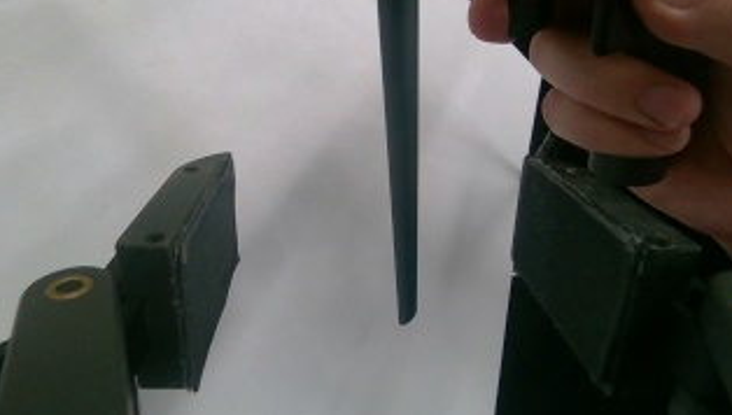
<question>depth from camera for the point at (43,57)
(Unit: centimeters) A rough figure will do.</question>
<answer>16 centimeters</answer>
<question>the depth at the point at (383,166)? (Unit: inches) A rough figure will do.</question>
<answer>10 inches</answer>
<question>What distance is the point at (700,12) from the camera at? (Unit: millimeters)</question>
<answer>118 millimeters</answer>
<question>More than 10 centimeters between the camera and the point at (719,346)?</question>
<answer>no</answer>
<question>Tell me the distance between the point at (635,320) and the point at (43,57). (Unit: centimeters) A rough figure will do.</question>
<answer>19 centimeters</answer>
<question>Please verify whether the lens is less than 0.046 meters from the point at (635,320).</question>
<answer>no</answer>
